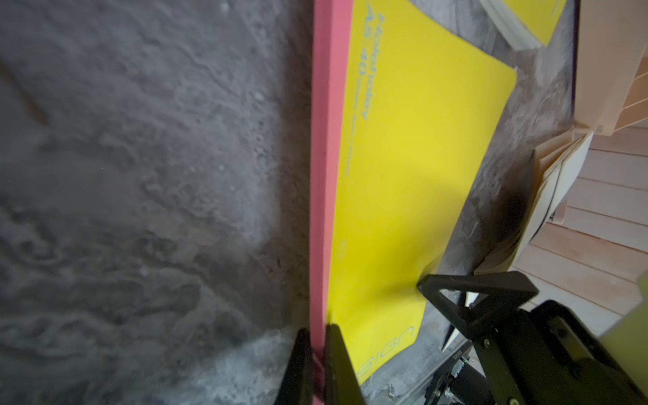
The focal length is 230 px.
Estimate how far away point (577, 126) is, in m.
0.360
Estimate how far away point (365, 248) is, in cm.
11.4
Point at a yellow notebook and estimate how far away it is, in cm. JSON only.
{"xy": [428, 90], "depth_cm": 10.2}
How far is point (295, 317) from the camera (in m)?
0.103
